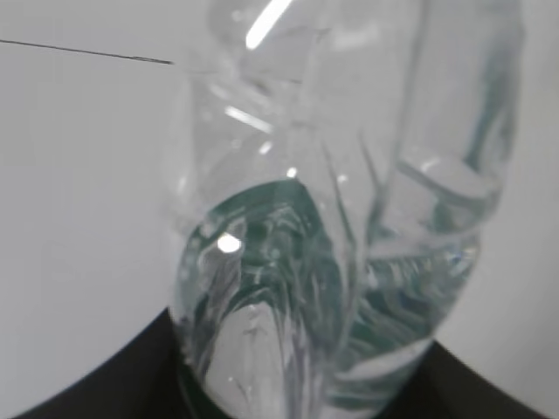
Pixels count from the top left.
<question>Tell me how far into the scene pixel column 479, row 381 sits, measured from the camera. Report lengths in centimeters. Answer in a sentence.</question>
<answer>The distance from the camera to pixel column 479, row 381 is 7.8 cm.</answer>
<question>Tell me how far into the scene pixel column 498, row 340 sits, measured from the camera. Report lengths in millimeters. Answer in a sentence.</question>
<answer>Pixel column 498, row 340 has a depth from the camera of 219 mm.</answer>
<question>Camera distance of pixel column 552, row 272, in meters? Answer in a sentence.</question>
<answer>The distance from the camera to pixel column 552, row 272 is 0.188 m.</answer>
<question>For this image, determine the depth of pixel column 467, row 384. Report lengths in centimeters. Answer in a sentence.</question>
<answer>From the viewpoint of this photo, pixel column 467, row 384 is 7.6 cm away.</answer>
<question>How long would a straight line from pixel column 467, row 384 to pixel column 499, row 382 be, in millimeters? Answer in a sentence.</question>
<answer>The segment joining pixel column 467, row 384 and pixel column 499, row 382 has a length of 169 mm.</answer>
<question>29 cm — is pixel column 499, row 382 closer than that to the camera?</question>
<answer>yes</answer>
